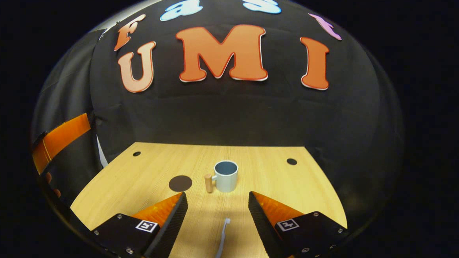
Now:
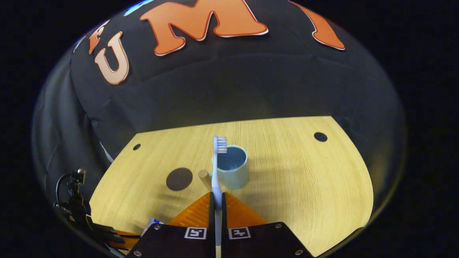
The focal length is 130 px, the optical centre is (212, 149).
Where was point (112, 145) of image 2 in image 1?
[109, 147]
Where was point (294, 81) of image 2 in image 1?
[278, 119]
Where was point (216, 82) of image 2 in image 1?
[219, 113]
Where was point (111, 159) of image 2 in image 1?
[105, 160]
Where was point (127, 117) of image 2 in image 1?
[132, 124]
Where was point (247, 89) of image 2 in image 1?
[241, 122]
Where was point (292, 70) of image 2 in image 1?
[278, 111]
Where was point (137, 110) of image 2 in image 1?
[145, 121]
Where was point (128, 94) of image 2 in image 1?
[140, 105]
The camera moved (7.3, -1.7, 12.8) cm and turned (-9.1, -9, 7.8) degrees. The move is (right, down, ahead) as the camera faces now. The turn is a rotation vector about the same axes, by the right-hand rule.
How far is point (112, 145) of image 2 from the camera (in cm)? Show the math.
In image 1: (109, 147)
Lens distortion: too large to triangulate
Estimated depth ≈ 70.3 cm
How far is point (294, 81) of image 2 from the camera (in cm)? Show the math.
In image 1: (278, 119)
Lens distortion: too large to triangulate
Estimated depth ≈ 31.6 cm
